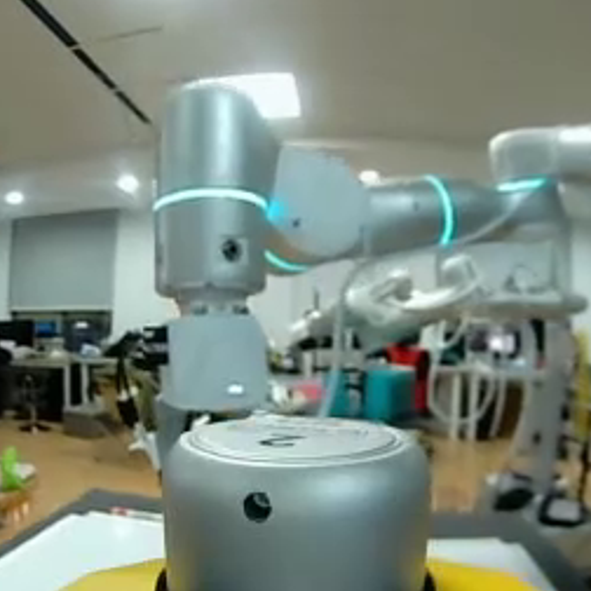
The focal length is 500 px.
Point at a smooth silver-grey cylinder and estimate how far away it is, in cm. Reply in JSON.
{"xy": [216, 151], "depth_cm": 37.8}
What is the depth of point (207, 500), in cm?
7.5
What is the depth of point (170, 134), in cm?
38.8
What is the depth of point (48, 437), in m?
4.24
